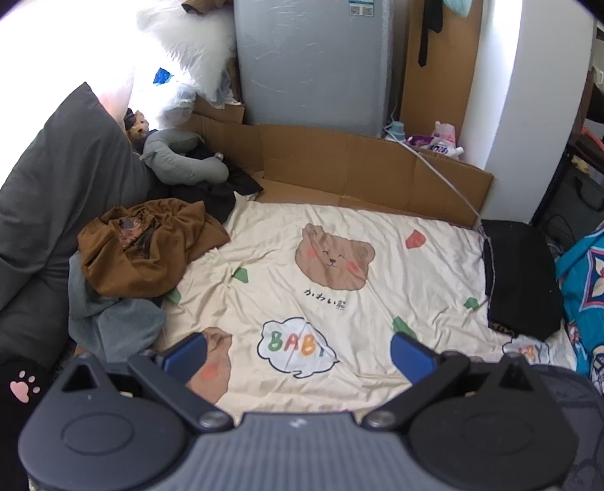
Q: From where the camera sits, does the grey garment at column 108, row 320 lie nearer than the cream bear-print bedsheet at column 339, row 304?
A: yes
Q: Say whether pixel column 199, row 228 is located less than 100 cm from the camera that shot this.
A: yes
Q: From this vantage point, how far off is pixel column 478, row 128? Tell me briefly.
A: I'd estimate 70.4 cm.
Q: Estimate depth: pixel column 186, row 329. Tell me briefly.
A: I'd say 56.2 cm.
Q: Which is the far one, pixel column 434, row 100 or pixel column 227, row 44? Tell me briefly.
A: Pixel column 434, row 100 is farther.
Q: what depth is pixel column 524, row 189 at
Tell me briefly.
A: Somewhere near 62.7 cm.
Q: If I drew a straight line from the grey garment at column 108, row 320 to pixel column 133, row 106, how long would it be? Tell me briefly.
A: The distance is about 67.9 cm.
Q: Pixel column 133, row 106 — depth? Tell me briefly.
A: About 72.8 cm.
